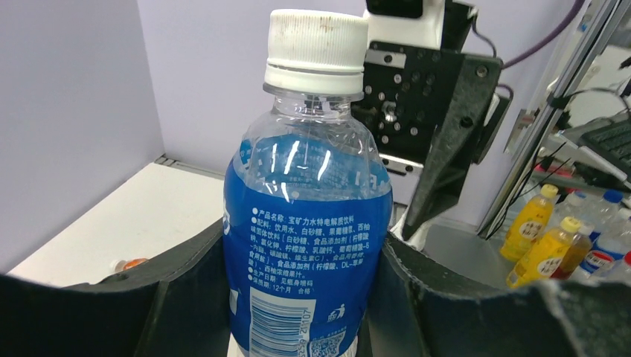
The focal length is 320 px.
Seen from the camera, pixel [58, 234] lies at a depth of 75.4cm.
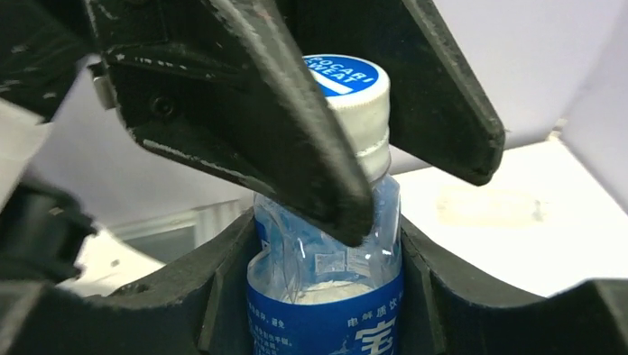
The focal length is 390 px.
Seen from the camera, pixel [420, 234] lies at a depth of 11.3cm.
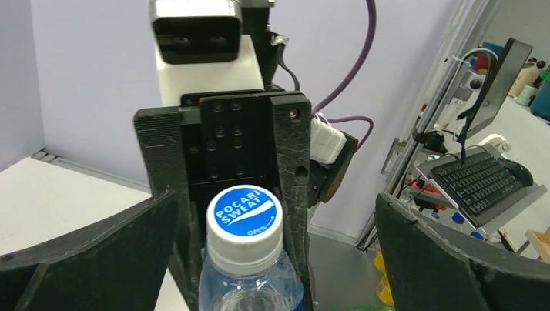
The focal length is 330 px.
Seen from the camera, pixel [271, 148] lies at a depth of 19.2cm.
